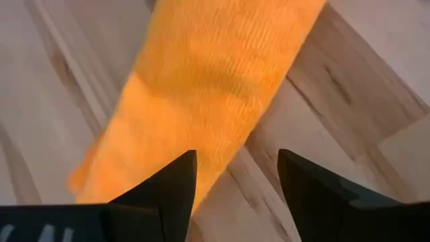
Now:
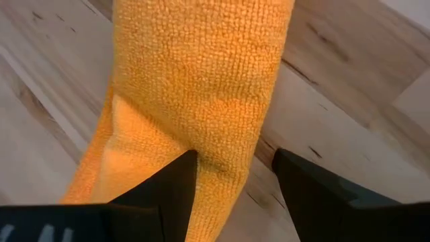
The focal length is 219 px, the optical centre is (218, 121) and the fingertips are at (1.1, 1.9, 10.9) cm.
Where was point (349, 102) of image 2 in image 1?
[345, 137]
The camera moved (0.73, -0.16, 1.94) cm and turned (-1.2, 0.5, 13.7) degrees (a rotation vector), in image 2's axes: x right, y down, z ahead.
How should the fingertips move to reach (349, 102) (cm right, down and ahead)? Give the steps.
Same point in image 1: (345, 137)
Lens distortion: small
With the camera's turn undone = (345, 137) rotated by (1.2, -0.5, -13.7) degrees = (342, 102)
Parallax in x = 342 - 349 = -7 px, too small to triangulate
Depth ≈ 9.0 cm
Right of the camera = (x - centre x) × depth / focal length = (349 - 218) × 9.0 / 219 = 5.4 cm
Down from the camera = (y - centre y) × depth / focal length = (102 - 121) × 9.0 / 219 = -0.8 cm
From the fingertips = (right, down, depth) - fingertips = (5.4, -0.8, 9.0) - (1.1, 1.9, 10.9) = (4.3, -2.7, -1.9) cm
If I closed now, would that point be between the fingertips? no
